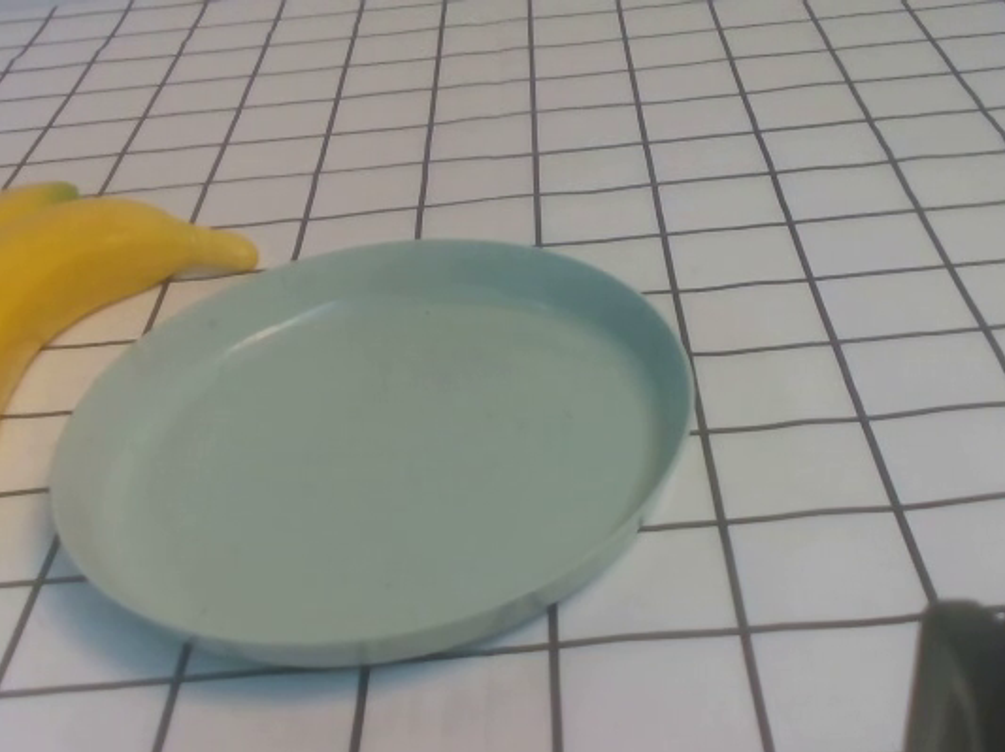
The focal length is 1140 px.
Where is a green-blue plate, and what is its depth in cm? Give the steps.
Location: (376, 443)
Edges: (51, 500), (691, 409)
Size in pixels = sqrt((691 - 51)^2 + (500 - 409)^2) = 646 px
True size ≈ 18.6 cm
Depth = focal length * true size / size in pixels = 1140 * 18.6 / 646 = 32.8 cm
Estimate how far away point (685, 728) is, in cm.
27.4
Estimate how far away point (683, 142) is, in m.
0.50
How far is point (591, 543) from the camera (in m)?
0.32
